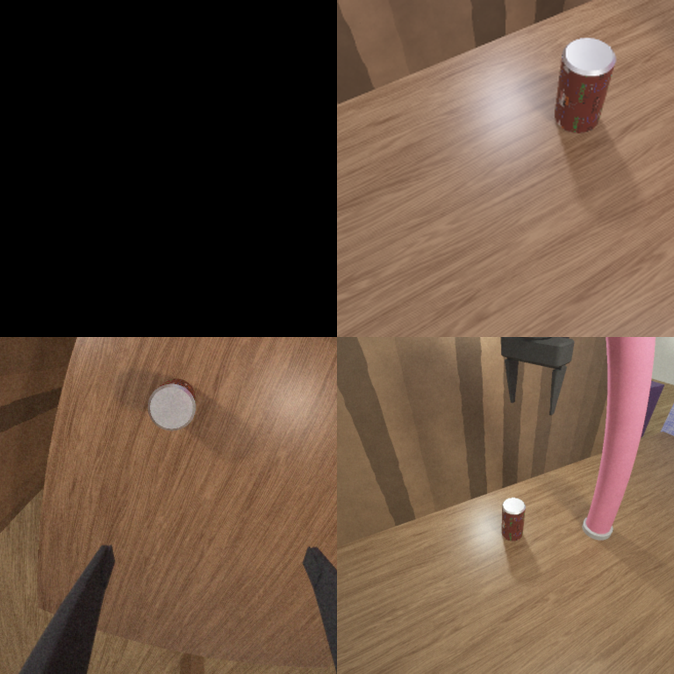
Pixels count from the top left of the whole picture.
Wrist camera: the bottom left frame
Estimate the vertical offset, in the gripper's own frame, from the end-effector axis to the can located at (173, 405). In centimeters, please.
up: 0.8
Robot self-check: advance 50 cm in gripper direction; still short of the can located at (173, 405)?
Nope.
Is the can located at (173, 405) left or right of the gripper, and by how much? In centimeters, please.
left: 3.5
